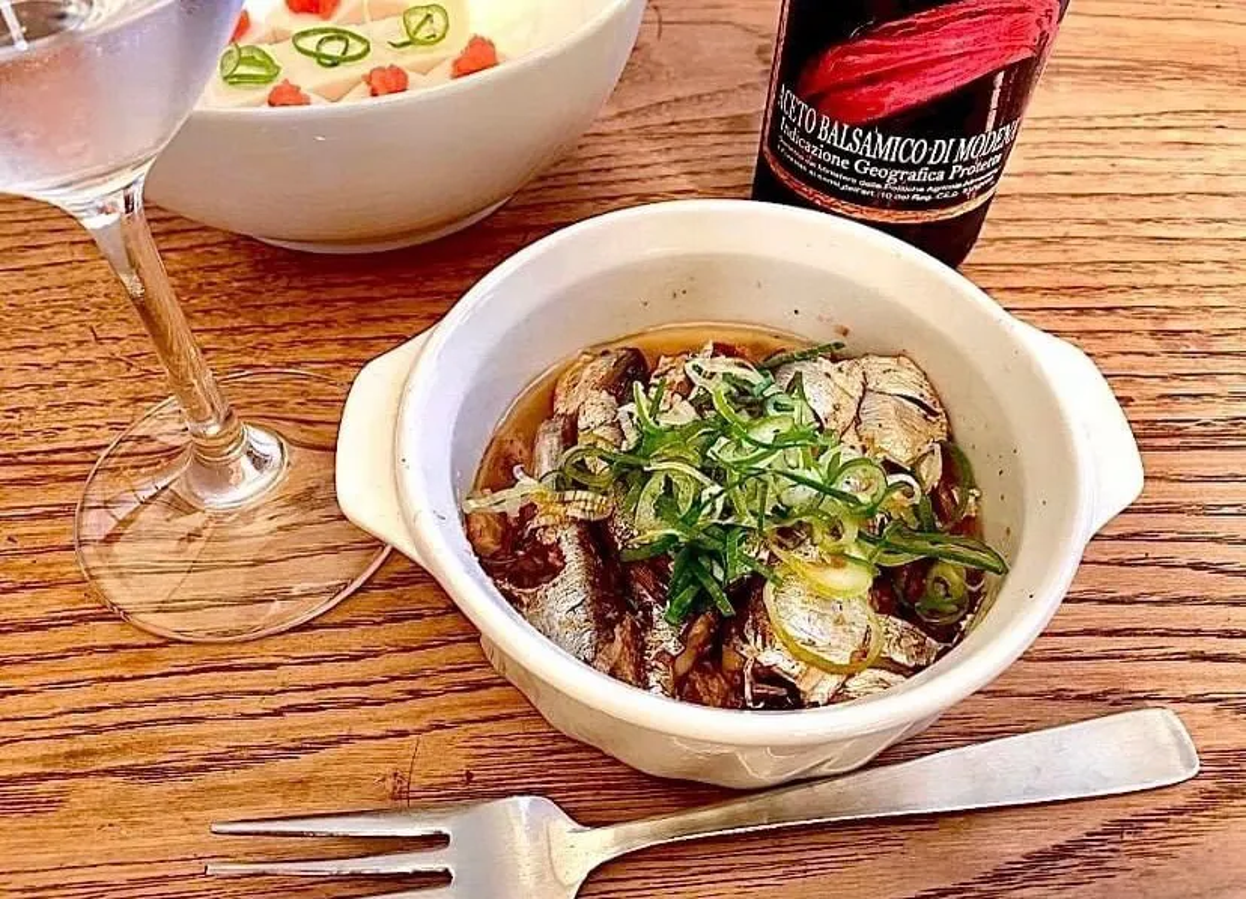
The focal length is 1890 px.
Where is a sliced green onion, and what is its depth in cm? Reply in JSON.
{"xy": [944, 548], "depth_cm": 40.2}
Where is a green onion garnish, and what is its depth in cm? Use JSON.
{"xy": [760, 494], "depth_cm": 40.2}
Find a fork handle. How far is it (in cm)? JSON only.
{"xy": [951, 782], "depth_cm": 39.4}
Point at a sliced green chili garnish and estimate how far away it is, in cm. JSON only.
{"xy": [331, 45], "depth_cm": 51.7}
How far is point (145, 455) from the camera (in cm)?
47.1
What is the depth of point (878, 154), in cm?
45.6
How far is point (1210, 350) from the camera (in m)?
0.502
